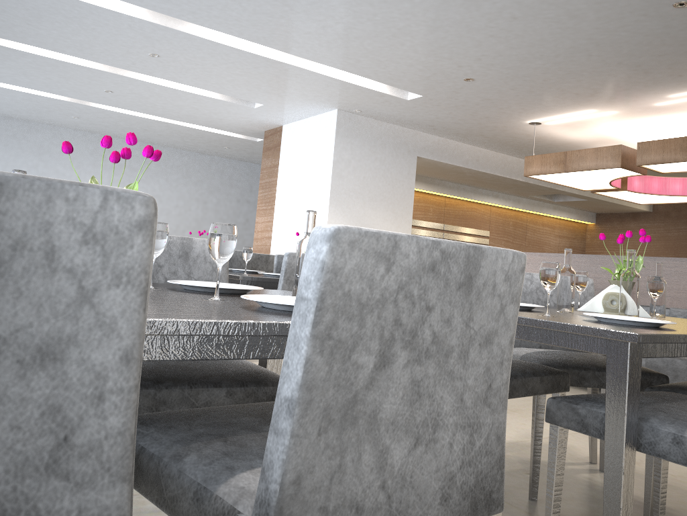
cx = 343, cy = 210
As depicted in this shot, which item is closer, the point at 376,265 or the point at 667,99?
the point at 376,265

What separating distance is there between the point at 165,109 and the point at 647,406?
7093 millimetres

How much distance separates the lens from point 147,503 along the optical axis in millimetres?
1685

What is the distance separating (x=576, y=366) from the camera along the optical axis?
2029 mm

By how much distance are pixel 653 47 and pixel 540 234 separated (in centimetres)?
685

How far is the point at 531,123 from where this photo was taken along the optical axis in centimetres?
665

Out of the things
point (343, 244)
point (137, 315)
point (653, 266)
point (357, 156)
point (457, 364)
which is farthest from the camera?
point (357, 156)

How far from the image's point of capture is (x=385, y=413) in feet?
2.31

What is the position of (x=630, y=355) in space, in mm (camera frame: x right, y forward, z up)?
(588, 1212, -295)

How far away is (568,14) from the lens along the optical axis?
393 centimetres

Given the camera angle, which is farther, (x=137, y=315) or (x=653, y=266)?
(x=653, y=266)

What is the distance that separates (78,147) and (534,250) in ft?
26.1

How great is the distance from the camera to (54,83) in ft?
22.2

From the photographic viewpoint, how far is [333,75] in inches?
223

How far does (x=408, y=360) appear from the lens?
0.72m

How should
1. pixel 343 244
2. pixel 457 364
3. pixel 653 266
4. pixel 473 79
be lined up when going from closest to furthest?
pixel 343 244, pixel 457 364, pixel 653 266, pixel 473 79

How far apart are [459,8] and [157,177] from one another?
7.36 metres

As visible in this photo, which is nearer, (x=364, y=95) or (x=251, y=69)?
(x=251, y=69)

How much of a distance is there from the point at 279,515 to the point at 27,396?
304 mm

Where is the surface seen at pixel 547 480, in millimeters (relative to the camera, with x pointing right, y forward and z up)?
(494, 1433, -650)

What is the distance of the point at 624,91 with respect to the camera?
5340 millimetres

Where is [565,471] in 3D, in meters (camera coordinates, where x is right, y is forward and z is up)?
(0.87, 2.31, -1.01)

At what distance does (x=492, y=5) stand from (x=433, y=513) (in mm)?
3675
